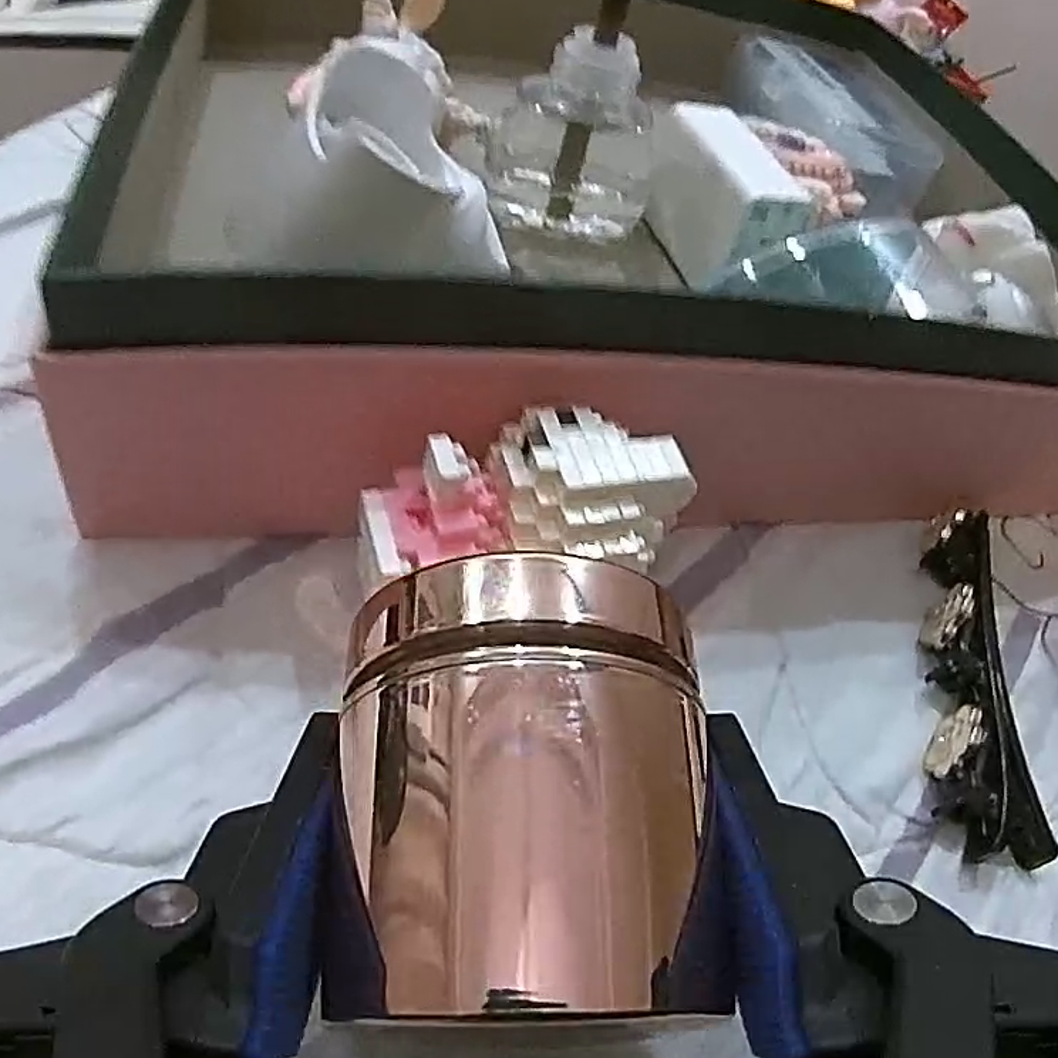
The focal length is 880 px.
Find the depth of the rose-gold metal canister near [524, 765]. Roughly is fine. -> It's roughly 9 cm from the lens.
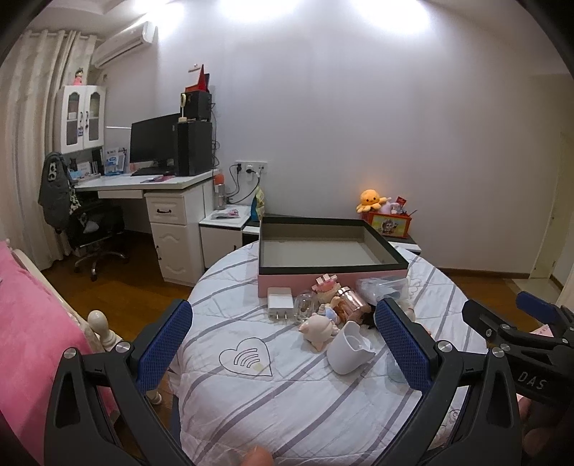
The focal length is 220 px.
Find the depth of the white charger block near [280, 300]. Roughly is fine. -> It's roughly 33 cm from the lens.
